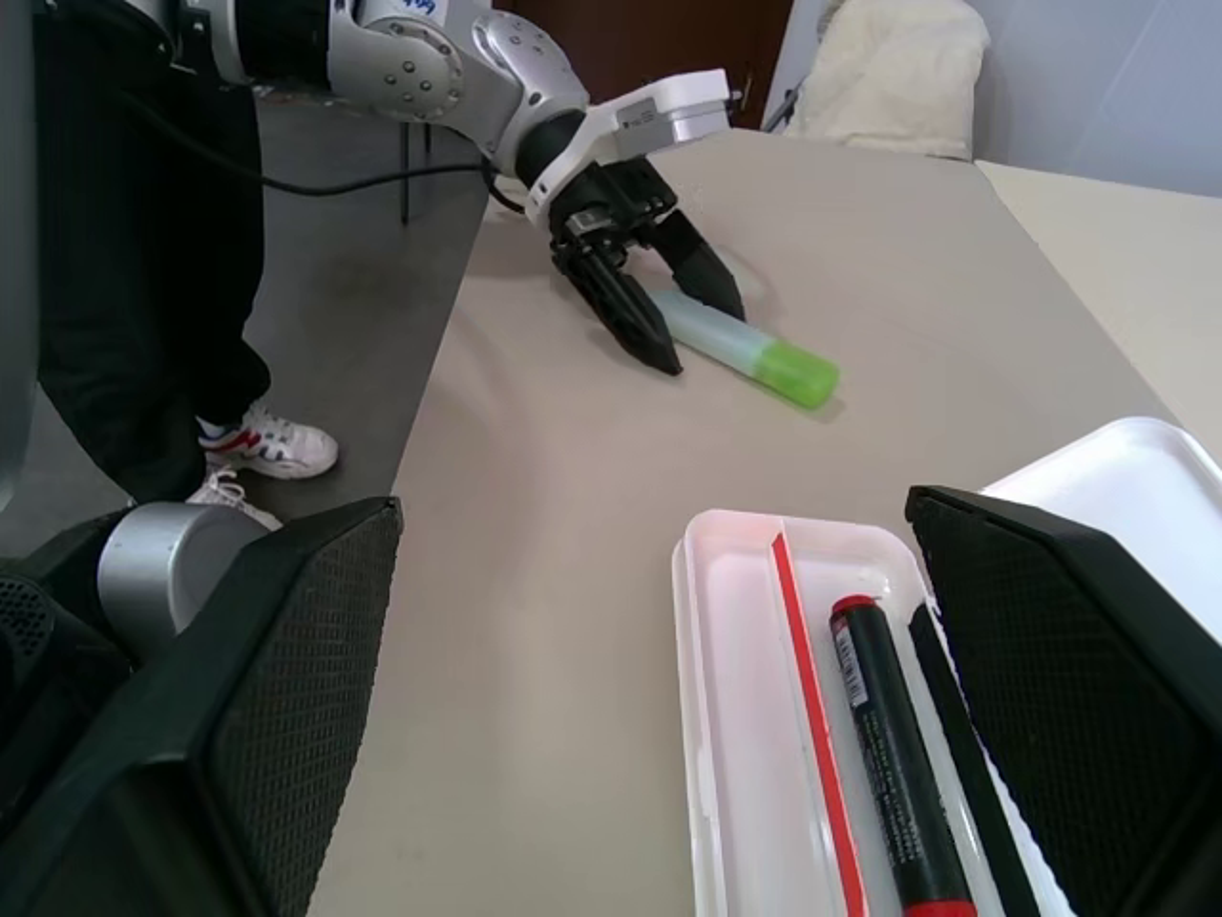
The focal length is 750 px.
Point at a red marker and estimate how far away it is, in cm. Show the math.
Position in the image: (892, 772)
Edge pixels: (867, 770), (927, 751)
Apparent size = √((927 - 867)² + (770 - 751)²) = 63 px
True size ≈ 1.8 cm
Distance from the camera = focal length · true size / apparent size = 750 · 1.8 / 63 = 21.4 cm
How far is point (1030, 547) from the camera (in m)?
0.077
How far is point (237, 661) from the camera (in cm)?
6.1
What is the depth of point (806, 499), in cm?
31.8
